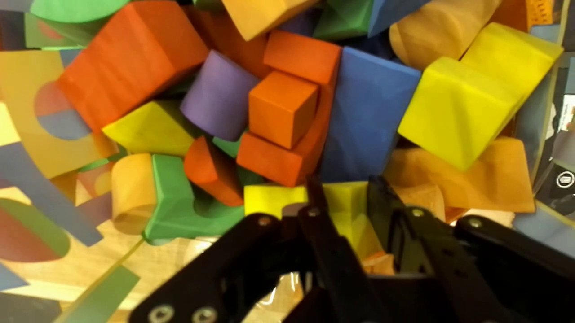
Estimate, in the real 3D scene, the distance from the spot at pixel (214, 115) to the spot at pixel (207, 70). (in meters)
0.024 meters
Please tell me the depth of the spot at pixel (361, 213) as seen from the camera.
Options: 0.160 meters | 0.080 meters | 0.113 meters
0.160 meters
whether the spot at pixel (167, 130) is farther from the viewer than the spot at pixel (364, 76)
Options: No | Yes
Yes
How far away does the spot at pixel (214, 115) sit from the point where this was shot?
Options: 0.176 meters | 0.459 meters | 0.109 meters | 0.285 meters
0.176 meters
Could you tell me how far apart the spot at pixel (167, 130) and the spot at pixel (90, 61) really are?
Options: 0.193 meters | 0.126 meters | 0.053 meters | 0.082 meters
0.053 meters
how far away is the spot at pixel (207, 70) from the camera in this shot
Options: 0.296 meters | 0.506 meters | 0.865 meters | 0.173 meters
0.173 meters
